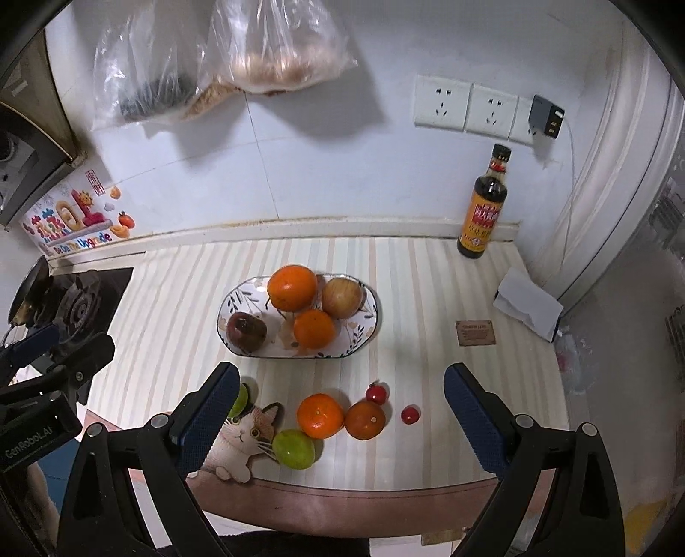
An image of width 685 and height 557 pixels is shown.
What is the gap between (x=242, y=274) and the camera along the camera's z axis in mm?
529

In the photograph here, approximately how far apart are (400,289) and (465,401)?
0.41 meters

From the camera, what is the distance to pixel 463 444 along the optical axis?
0.32 meters

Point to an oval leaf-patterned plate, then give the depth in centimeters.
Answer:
(368, 329), 41.6 centimeters

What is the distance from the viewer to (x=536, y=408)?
328mm

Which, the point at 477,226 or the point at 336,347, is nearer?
the point at 336,347

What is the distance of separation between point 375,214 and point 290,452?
0.46 meters

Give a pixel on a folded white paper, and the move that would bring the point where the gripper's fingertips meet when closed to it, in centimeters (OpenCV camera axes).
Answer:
[528,309], offset (35.6, -0.2, 28.4)

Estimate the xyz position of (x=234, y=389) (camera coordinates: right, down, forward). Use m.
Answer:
(-0.045, 0.041, 0.100)

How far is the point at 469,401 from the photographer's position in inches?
3.23

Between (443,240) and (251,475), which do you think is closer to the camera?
(251,475)

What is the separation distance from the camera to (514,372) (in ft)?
1.22

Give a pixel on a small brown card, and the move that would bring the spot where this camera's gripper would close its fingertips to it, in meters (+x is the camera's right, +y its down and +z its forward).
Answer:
(475,333), offset (0.234, 0.037, 0.292)

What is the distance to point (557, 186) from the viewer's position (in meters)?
0.39

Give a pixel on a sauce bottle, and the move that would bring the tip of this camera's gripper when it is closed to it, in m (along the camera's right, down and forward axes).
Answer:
[484, 210], offset (0.257, -0.182, 0.284)

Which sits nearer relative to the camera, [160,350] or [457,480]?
[457,480]

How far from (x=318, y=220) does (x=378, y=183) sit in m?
0.15

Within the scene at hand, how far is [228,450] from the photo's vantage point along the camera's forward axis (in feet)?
1.09

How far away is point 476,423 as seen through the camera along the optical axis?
0.245ft

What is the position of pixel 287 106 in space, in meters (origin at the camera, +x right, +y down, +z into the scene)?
(-0.085, -0.293, 0.340)

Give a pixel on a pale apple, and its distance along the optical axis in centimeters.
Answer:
(342, 297), 40.5 centimeters

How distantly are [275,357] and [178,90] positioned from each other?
1.399 feet

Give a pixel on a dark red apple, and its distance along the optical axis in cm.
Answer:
(246, 331), 37.8 cm
